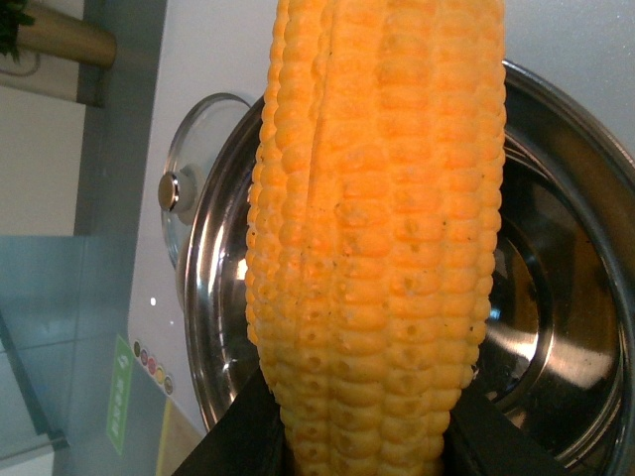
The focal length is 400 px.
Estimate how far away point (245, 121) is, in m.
0.201
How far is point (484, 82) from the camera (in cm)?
6.6
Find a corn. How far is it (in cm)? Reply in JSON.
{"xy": [373, 217], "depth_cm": 6.1}
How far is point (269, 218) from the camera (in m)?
0.070
